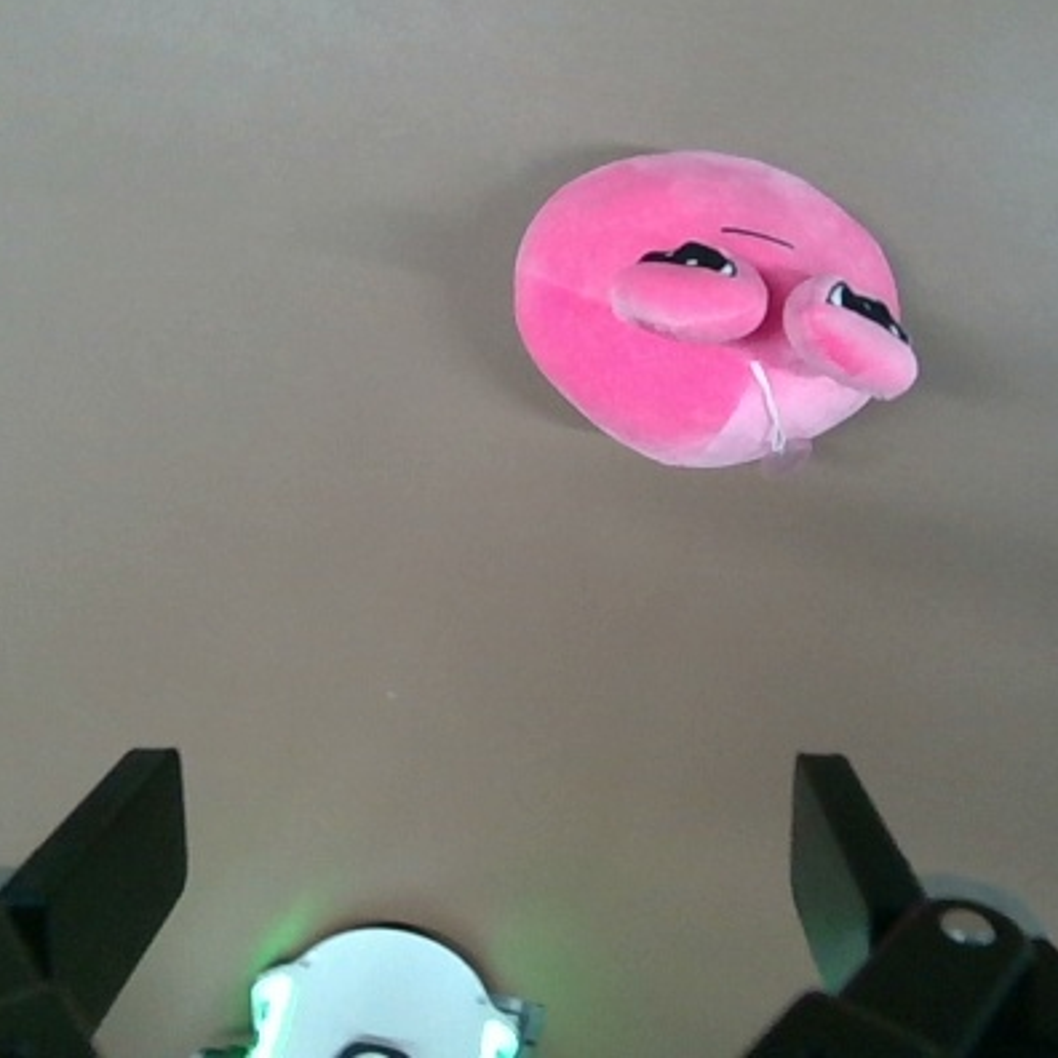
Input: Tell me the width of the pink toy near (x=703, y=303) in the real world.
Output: approx. 17 cm
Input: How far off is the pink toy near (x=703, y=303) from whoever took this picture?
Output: approx. 39 cm
